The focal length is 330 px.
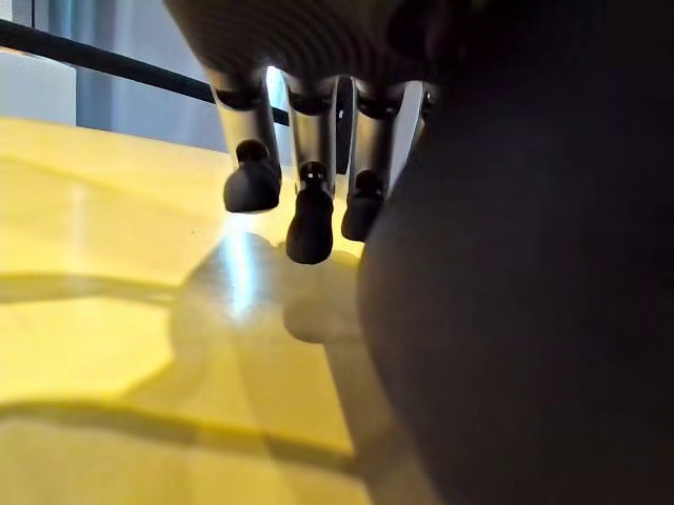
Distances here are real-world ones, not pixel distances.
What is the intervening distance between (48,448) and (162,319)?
0.031m

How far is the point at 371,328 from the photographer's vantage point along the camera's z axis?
67 millimetres

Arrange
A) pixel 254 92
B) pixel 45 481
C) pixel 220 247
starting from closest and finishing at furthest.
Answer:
pixel 45 481
pixel 254 92
pixel 220 247

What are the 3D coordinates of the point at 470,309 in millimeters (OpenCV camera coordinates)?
(21, 6, 55)

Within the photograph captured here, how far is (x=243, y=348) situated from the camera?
0.070 m

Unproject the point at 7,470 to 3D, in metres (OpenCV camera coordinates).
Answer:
(-0.041, 0.025, 0.040)

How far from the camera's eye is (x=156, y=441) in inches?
1.90

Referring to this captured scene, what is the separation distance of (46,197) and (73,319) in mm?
71

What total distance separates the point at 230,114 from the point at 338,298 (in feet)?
0.197

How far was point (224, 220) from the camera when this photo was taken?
0.137 m

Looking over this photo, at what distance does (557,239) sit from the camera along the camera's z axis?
43 mm

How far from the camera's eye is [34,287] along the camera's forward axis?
7.0cm

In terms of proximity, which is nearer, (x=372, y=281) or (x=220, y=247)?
(x=372, y=281)

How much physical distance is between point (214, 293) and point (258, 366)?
2.9 centimetres

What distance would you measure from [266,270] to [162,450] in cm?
6.3

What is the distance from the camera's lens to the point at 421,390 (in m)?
0.059

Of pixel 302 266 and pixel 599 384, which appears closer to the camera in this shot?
pixel 599 384

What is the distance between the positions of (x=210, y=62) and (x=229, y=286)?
2.05 inches

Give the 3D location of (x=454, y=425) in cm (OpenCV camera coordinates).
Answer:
(1.8, 2.5, 5.3)

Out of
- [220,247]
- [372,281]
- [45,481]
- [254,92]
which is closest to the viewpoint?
[45,481]

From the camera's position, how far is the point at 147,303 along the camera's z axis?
75mm

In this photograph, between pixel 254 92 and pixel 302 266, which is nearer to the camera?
pixel 254 92

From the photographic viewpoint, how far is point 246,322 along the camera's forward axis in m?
0.078
